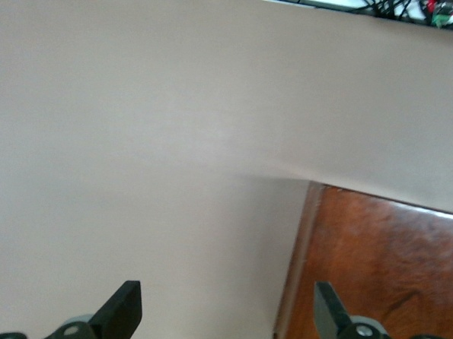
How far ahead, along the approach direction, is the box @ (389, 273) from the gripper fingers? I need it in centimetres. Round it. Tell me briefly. 23 cm from the fingertips.
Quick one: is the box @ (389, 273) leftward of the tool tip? No.
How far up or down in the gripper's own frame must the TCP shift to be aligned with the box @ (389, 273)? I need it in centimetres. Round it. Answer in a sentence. Shift 8 cm down.
